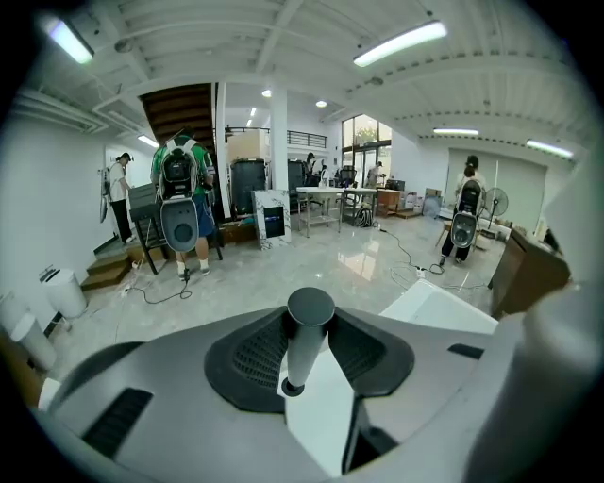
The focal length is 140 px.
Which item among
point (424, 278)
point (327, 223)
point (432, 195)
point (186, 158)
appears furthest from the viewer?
point (432, 195)

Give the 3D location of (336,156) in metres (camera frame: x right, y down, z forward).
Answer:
(1.405, -3.819, 5.889)

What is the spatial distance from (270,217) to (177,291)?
4.587 feet

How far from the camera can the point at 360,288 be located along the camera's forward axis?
1265 millimetres

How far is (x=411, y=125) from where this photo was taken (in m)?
2.985

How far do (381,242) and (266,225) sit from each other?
184.8 cm

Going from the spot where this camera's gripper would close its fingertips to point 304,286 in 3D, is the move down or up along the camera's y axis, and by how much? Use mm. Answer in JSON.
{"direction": "down", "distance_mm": 392}

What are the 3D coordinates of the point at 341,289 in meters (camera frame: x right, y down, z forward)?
(0.332, 0.465, 1.271)

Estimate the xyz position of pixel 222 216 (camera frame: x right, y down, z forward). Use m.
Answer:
(-1.424, -0.395, 2.216)

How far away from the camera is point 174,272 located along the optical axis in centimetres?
139.4

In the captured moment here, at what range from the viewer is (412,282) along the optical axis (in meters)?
1.276

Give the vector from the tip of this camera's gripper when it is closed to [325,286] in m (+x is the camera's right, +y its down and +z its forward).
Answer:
(0.178, 0.394, 1.203)

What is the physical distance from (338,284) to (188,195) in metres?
1.574

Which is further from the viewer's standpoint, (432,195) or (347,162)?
(347,162)

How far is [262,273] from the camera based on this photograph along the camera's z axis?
1.497 metres

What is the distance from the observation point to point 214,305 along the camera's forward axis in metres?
1.041

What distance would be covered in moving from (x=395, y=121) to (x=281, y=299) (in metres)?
5.123

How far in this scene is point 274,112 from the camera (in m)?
1.741

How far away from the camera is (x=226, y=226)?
2.080 m

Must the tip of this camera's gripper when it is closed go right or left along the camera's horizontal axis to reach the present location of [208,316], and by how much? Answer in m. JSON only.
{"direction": "left", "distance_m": 0.786}

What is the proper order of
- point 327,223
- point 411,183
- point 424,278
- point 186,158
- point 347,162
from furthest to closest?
point 347,162, point 411,183, point 327,223, point 424,278, point 186,158

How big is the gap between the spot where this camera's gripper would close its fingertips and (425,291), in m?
0.545

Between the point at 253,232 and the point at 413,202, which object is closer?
the point at 253,232

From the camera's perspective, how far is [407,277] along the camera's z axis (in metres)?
1.361

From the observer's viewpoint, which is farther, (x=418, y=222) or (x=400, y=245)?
(x=418, y=222)

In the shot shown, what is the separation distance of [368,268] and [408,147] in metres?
5.678

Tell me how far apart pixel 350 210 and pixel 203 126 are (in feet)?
12.049
